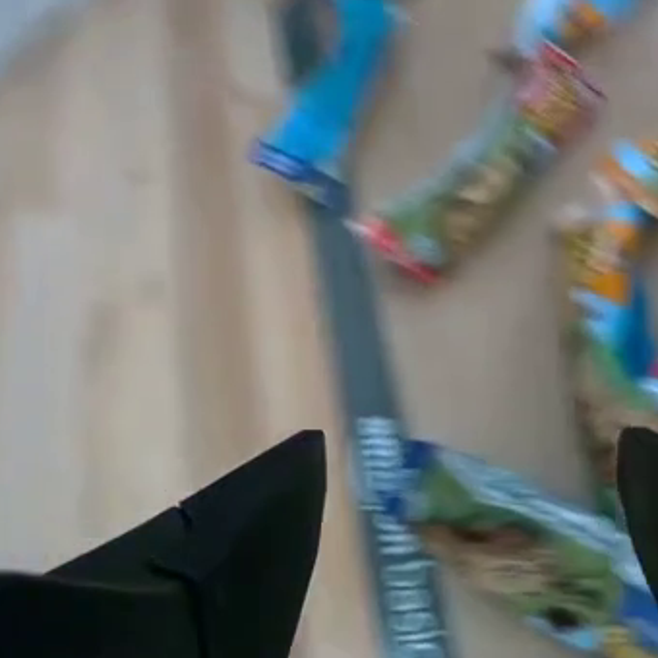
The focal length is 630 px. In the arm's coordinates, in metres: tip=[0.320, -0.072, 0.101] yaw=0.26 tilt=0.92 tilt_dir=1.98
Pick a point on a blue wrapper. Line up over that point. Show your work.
Blue wrapper: pixel (300, 149)
Where the gripper would land: (518, 585)
Offset right in the picture ≈ -0.081 m
Offset up in the picture ≈ 0.188 m
Picture right, in the arm's axes = (cos(yaw), sin(yaw)) = (cos(0.26), sin(0.26)) = (0.966, 0.257)
Picture up, in the arm's axes = (-sin(yaw), cos(yaw)) = (-0.257, 0.966)
Move = offset right * picture right + offset up * picture up = -0.081 * (0.966, 0.257) + 0.188 * (-0.257, 0.966) = (-0.127, 0.161) m
New position = tip + move = (0.320, -0.072) + (-0.127, 0.161) = (0.193, 0.089) m
Length of the move = sqrt((-0.127)^2 + 0.161^2) = 0.205 m
Already lined up (within 0.02 m)? 0.205 >= 0.02, so no
